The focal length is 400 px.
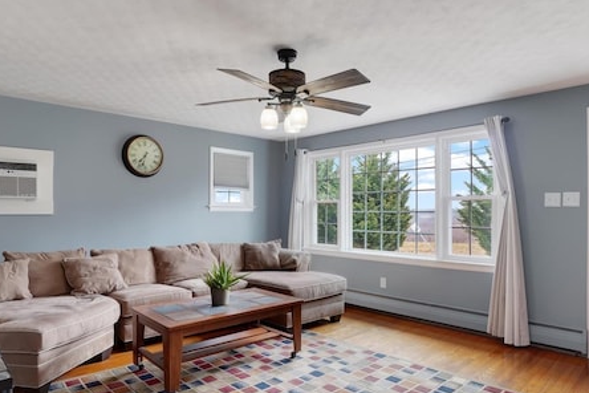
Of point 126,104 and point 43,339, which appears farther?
point 126,104

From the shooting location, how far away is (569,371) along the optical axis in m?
3.04

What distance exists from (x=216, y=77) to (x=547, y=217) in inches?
126

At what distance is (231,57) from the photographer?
2970 mm

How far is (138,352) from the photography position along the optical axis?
10.0 ft

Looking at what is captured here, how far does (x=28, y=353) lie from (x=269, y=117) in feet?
7.27

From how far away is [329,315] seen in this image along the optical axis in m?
4.33

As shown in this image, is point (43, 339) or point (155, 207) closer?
point (43, 339)

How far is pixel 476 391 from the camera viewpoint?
2.68 m

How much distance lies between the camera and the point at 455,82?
346cm

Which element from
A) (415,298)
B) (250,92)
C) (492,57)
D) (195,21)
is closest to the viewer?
(195,21)

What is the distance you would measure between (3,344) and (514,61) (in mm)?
4064

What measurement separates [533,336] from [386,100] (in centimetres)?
265

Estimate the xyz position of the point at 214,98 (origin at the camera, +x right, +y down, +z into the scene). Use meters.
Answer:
(-0.80, -0.96, 4.03)

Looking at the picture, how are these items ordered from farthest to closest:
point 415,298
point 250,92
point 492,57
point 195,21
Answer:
point 415,298 > point 250,92 > point 492,57 > point 195,21

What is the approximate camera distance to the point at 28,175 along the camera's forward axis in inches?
157

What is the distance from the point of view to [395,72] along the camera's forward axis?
322cm

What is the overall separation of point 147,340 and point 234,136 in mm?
3007

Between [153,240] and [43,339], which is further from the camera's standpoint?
[153,240]

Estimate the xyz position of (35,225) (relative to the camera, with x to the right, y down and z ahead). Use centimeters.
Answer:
(-261, 29, 405)

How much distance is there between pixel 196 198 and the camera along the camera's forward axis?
5275mm

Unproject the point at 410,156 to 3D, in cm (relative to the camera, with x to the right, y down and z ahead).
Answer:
(141, -48, 481)

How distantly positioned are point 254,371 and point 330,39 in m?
2.50
